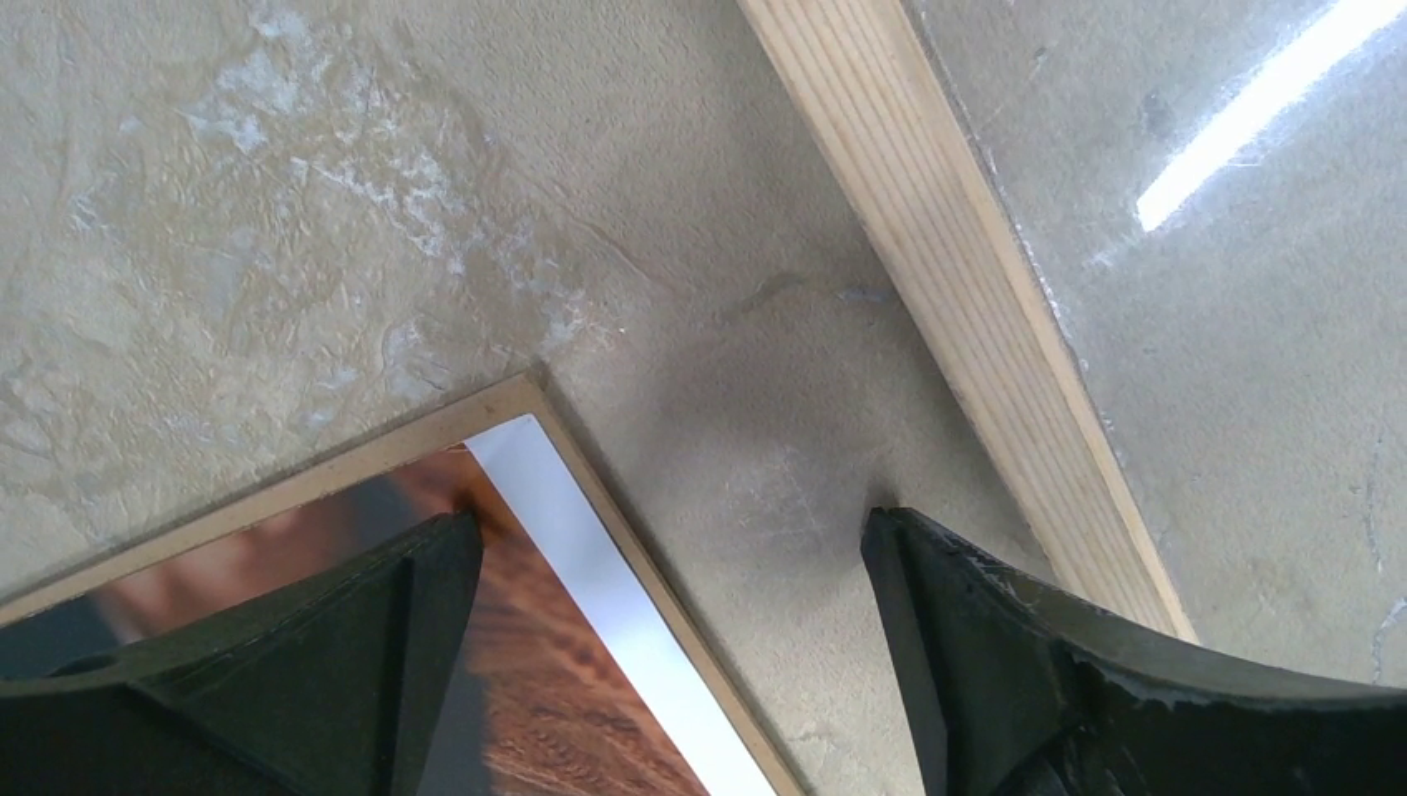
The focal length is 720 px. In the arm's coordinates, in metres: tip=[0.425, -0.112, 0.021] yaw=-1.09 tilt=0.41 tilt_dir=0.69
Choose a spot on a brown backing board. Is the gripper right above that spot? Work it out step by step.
Brown backing board: at (842, 45)
Where the gripper would land: (679, 511)
Error right in the picture ≈ 0.026 m
Error up in the picture ≈ 0.089 m
Picture right, in the arm's axes = (cos(yaw), sin(yaw)) = (cos(-1.09), sin(-1.09)) = (0.462, -0.887)
Picture up, in the arm's axes = (-sin(yaw), cos(yaw)) = (0.887, 0.462)
Move = error right · picture right + error up · picture up = 0.026 · (0.462, -0.887) + 0.089 · (0.887, 0.462) = (0.091, 0.018) m
Goal = tip + move = (0.425, -0.112) + (0.091, 0.018) = (0.516, -0.094) m
Length of the move = √(0.091² + 0.018²) = 0.093 m
Lined up (within 0.02 m)? 0.093 ≥ 0.02, so no
